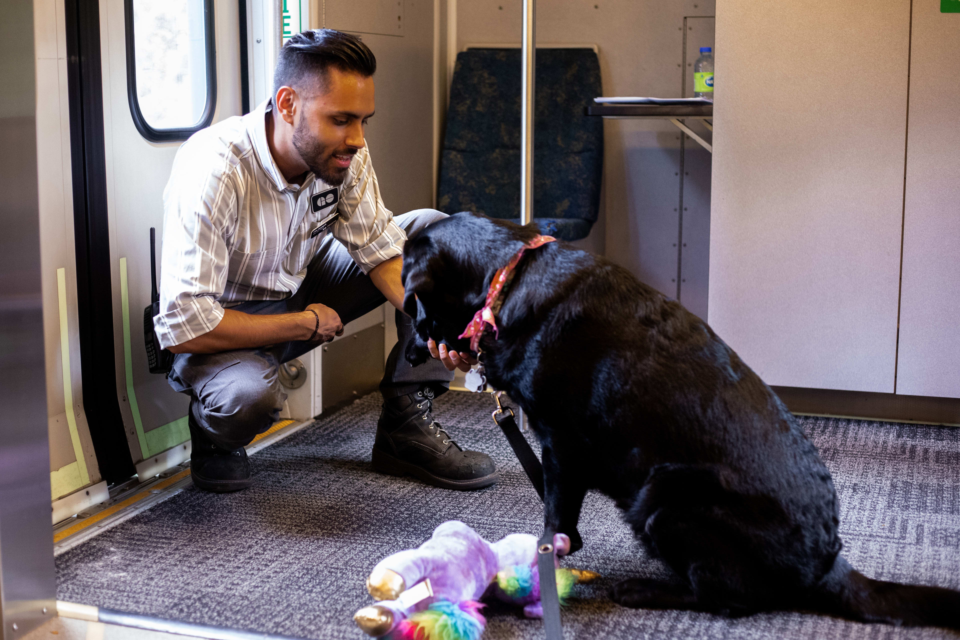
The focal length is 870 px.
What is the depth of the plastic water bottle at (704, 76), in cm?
311.1
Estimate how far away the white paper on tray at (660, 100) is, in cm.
287.9
